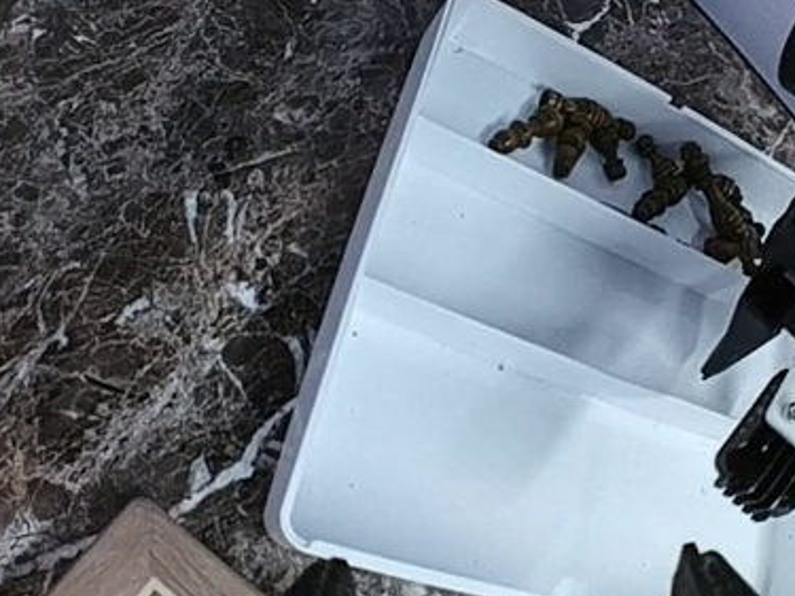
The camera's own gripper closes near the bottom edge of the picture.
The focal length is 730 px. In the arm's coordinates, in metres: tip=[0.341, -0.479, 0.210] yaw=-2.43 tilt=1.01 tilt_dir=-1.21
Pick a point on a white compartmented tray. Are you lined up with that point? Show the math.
White compartmented tray: pixel (505, 435)
Going straight down, the gripper lands at: (272, 570)
Error right in the image ≈ 0.097 m
Error up in the image ≈ 0.063 m
Image right, in the arm's axes = (cos(yaw), sin(yaw)) = (cos(-2.43), sin(-2.43)) = (-0.757, -0.653)
Image up, in the arm's axes = (-sin(yaw), cos(yaw)) = (0.653, -0.757)
Move = error right * image right + error up * image up = 0.097 * (-0.757, -0.653) + 0.063 * (0.653, -0.757) = (-0.032, -0.111) m
New position = tip + move = (0.341, -0.479) + (-0.032, -0.111) = (0.309, -0.590) m
Distance to move = sqrt((-0.032)^2 + (-0.111)^2) = 0.116 m
Lined up (within 0.02 m)? 0.116 >= 0.02, so no
